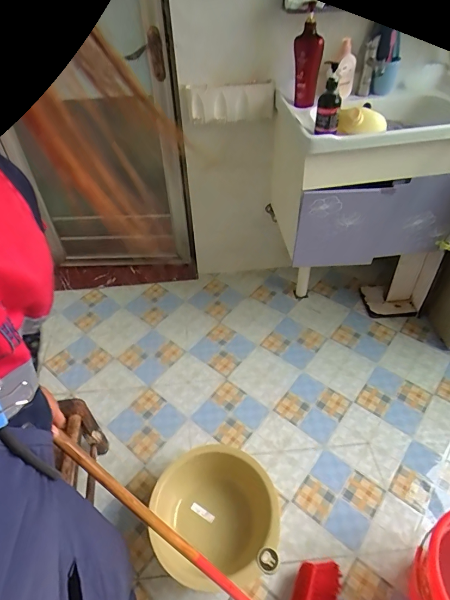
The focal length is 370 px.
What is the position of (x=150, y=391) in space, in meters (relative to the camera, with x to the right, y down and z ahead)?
(-0.286, 0.350, 1.395)

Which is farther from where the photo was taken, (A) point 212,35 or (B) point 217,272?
(B) point 217,272

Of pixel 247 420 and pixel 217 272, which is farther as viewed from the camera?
pixel 217 272

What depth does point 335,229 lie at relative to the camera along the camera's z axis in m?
1.245

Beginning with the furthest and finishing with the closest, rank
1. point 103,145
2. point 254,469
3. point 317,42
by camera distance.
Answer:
1. point 103,145
2. point 317,42
3. point 254,469

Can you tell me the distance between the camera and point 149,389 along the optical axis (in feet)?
4.598

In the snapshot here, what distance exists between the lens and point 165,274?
1891mm

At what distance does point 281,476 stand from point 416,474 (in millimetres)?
419

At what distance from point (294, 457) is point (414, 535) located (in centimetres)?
37.6

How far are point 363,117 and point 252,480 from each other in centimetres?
110.1

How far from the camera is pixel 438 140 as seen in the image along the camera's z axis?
3.125ft

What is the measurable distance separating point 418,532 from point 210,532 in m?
0.591

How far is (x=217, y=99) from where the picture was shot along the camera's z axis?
1.350m

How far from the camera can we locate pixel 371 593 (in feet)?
3.143

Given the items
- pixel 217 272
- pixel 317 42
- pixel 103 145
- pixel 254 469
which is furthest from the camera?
pixel 217 272

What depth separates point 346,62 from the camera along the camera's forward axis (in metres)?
1.404

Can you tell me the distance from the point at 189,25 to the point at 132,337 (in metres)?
1.225

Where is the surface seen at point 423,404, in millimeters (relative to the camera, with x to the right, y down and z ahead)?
(707, 375, 1318)

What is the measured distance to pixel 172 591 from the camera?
3.185ft

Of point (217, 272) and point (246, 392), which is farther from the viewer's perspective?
point (217, 272)

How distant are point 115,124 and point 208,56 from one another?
19.71 inches

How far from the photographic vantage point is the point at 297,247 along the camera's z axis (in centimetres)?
133.0

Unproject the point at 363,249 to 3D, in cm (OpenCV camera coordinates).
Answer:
(48.0, -17.6, 127.4)
